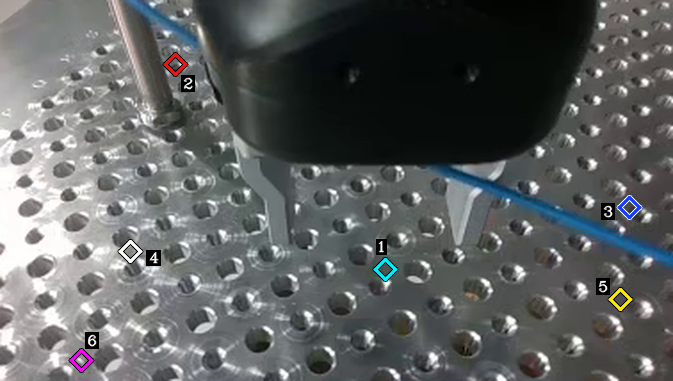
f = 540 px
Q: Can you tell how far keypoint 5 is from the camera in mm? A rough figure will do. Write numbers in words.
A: One hundred seventy-six millimetres
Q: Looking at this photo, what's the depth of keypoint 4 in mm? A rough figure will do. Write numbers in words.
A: One hundred eighty-seven millimetres
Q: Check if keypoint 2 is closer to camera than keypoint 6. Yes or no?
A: No
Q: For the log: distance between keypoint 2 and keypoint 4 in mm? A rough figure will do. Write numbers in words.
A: One hundred four millimetres
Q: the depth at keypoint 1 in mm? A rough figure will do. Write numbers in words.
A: One hundred eighty-three millimetres
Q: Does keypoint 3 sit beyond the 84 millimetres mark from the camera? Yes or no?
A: Yes
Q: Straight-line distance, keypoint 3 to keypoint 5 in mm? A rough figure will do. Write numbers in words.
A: Forty-one millimetres
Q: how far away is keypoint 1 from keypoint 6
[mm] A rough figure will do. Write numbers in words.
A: Ninety-nine millimetres
